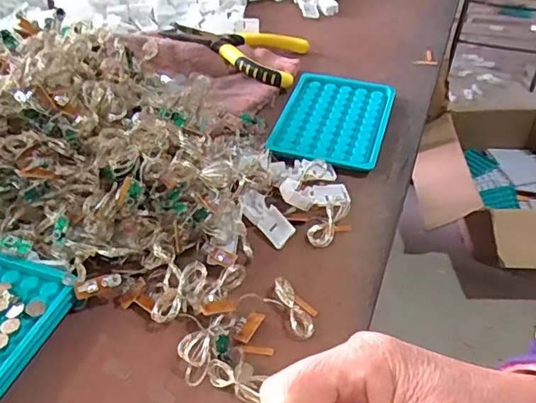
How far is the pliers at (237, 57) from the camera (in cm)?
57.0
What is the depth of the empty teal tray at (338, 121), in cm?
49.0
